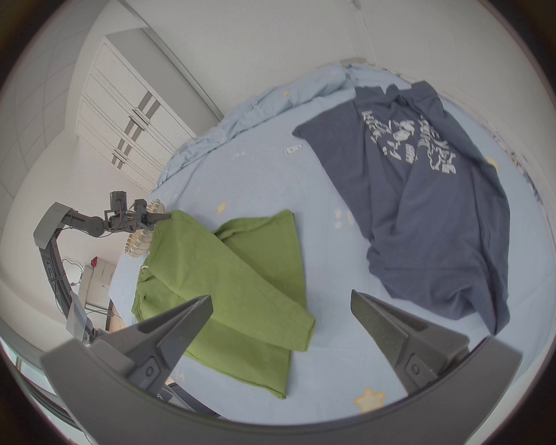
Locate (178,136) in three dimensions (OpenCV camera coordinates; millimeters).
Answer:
(-981, -848, 1189)

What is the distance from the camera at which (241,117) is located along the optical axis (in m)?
0.633

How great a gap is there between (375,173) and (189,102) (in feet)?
5.784

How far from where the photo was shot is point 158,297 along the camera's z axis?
293 millimetres

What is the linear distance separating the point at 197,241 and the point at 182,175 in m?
0.706

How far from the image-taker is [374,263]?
138 millimetres

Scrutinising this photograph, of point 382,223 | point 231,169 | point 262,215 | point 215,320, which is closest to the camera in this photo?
point 382,223

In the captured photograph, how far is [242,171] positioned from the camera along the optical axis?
421 millimetres

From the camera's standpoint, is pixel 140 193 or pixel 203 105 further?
pixel 140 193

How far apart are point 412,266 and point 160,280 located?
476 millimetres

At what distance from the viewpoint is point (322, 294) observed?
172mm

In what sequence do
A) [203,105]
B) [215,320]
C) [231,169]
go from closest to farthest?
[215,320]
[231,169]
[203,105]

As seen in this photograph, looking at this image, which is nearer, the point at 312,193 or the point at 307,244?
the point at 307,244

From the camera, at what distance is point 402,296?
119 mm

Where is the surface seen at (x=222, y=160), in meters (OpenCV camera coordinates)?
(-0.218, -0.245, 0.549)

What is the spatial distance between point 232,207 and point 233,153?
300 millimetres

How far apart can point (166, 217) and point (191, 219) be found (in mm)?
126

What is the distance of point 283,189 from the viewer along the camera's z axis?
0.986 feet

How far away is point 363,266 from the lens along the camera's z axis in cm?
16.5

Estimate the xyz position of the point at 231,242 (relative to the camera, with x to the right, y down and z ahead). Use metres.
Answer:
(-0.088, 0.037, 0.281)

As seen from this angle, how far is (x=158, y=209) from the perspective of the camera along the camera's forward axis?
0.483 metres

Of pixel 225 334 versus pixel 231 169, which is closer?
pixel 225 334

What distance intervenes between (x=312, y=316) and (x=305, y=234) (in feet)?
0.380
